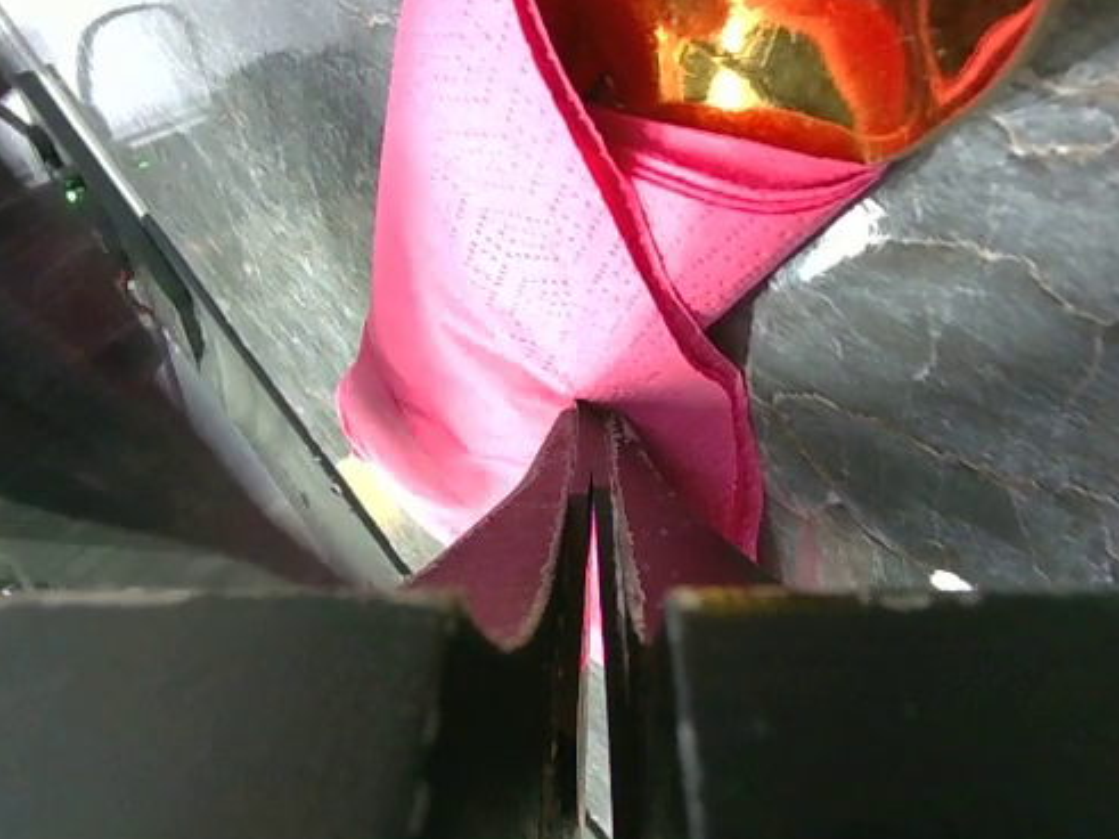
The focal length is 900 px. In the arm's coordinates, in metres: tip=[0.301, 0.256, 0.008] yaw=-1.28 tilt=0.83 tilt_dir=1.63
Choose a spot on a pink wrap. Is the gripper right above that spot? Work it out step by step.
Pink wrap: at (564, 240)
Where the gripper would land: (615, 421)
Offset right in the image: about 0.004 m
Offset up in the image: about 0.046 m
Image right, in the arm's axes = (cos(yaw), sin(yaw)) = (cos(-1.28), sin(-1.28)) = (0.287, -0.958)
Image up, in the arm's axes = (-sin(yaw), cos(yaw)) = (0.958, 0.287)
Move = offset right * image right + offset up * image up = 0.004 * (0.287, -0.958) + 0.046 * (0.958, 0.287) = (0.045, 0.009) m
New position = tip + move = (0.301, 0.256) + (0.045, 0.009) = (0.346, 0.265) m
Distance to move = sqrt(0.045^2 + 0.009^2) = 0.046 m
Lined up (within 0.02 m)? 0.046 >= 0.02, so no
